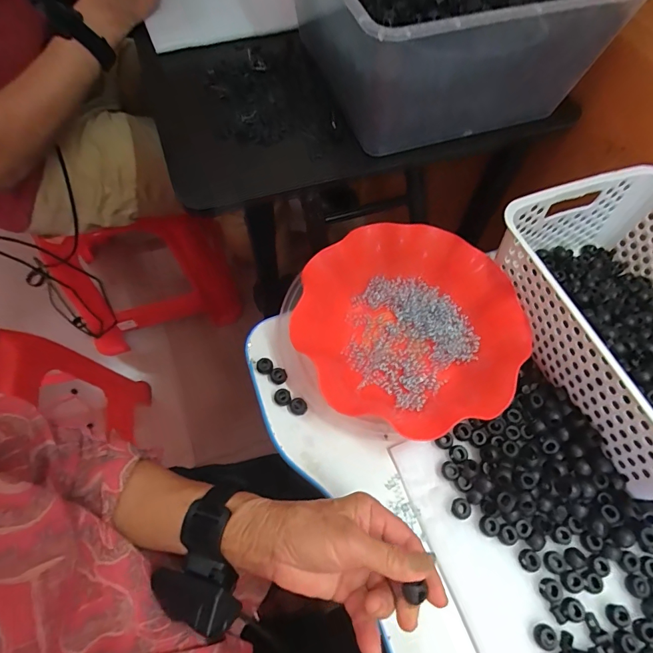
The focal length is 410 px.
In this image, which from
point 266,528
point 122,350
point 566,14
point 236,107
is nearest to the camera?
point 266,528

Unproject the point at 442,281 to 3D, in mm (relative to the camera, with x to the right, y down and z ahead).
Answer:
(133, -52, 476)

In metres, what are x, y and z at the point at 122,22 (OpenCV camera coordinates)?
(-0.293, -0.436, 0.594)

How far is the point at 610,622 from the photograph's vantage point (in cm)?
34.6

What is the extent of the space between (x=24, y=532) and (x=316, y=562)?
0.183 meters

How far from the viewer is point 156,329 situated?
3.939 ft

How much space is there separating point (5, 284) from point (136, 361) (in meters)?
0.365

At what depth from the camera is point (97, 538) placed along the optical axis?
0.314m

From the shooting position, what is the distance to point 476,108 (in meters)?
0.452

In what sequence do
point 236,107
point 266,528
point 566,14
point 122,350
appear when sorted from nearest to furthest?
point 266,528 < point 566,14 < point 236,107 < point 122,350

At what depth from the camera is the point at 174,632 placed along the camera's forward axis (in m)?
0.333

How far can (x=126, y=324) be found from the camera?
1.082 metres

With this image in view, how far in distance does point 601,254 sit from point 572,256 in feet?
0.141

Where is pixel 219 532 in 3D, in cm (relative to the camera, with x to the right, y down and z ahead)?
(-8.2, 15.8, 31.9)

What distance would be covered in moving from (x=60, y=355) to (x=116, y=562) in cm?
55.1

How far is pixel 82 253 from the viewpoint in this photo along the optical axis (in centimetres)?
137.0

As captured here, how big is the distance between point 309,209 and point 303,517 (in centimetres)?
43.9

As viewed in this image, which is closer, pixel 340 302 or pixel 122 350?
pixel 340 302

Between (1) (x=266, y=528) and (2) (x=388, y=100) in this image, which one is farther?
(2) (x=388, y=100)

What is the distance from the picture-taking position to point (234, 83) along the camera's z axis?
495 millimetres

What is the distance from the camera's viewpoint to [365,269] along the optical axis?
48.1 cm

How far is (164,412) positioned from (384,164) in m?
1.080

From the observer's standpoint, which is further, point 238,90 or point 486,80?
point 238,90
